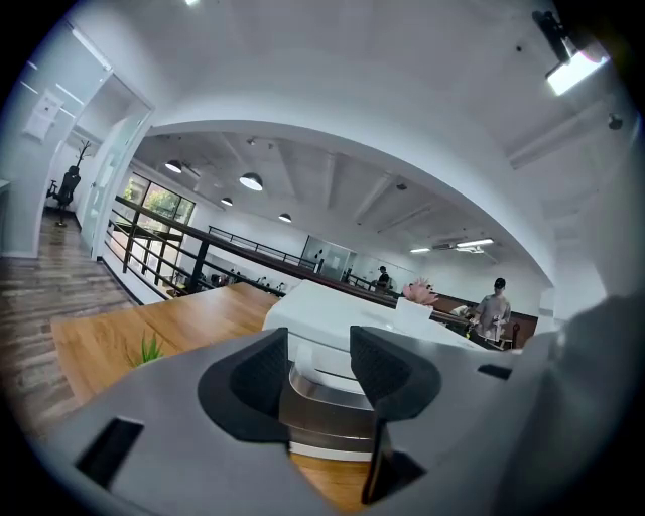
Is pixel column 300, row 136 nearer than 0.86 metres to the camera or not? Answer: nope
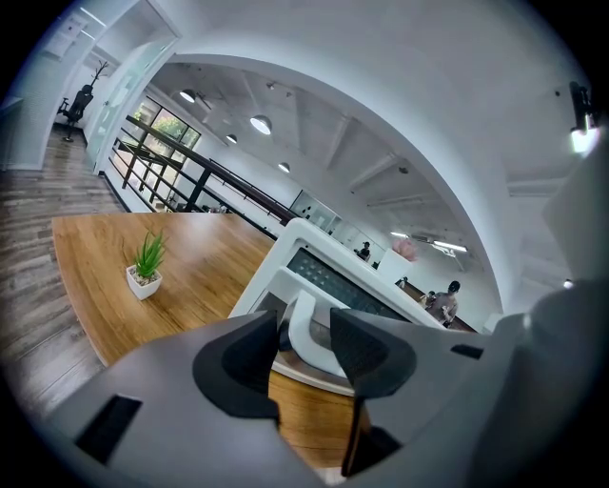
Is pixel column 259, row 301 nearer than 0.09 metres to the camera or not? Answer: nope
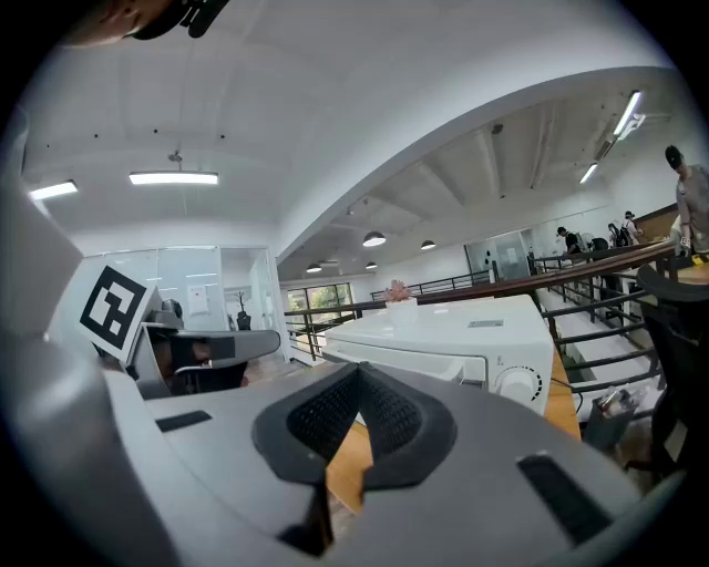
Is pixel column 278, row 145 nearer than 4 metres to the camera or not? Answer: yep
